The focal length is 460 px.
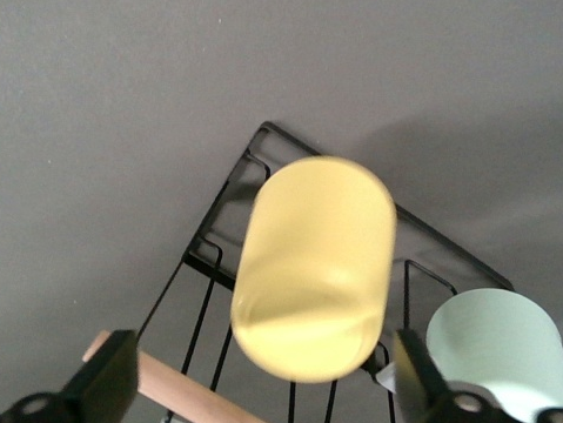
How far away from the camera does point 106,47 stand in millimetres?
306

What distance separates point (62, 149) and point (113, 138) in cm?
4.4

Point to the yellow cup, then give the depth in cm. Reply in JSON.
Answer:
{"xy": [314, 256], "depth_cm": 18.4}

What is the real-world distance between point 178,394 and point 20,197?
0.26 meters

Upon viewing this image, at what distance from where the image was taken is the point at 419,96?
0.967ft

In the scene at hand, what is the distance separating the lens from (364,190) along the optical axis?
20.5 centimetres

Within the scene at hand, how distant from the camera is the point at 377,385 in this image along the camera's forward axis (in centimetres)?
40.8

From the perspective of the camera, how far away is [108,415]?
0.437ft

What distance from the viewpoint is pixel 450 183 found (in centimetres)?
31.8

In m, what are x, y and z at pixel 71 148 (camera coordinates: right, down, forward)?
(-0.160, -0.048, 0.344)

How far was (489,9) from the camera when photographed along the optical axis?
26.6 centimetres

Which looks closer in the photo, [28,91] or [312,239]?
[312,239]

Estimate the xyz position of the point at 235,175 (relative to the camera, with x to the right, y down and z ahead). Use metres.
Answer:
(-0.034, -0.027, 0.335)

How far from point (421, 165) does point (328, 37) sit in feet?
0.35

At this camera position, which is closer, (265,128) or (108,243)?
(265,128)

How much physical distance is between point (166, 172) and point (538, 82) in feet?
0.86

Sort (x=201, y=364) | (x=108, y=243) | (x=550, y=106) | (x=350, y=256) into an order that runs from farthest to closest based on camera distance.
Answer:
(x=201, y=364) > (x=108, y=243) > (x=550, y=106) > (x=350, y=256)

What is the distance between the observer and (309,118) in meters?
0.31
